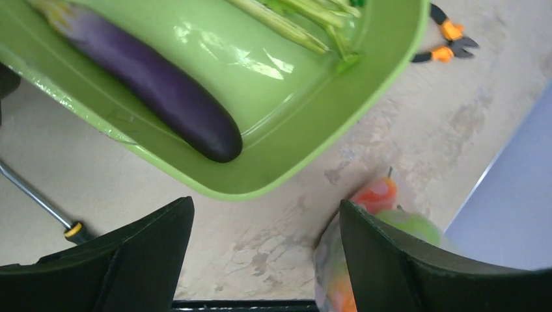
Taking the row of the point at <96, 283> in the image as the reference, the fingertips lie above it.
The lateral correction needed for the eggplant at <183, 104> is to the left.
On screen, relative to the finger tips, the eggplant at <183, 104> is higher.
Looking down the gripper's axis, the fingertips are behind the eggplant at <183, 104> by 11.4 centimetres.
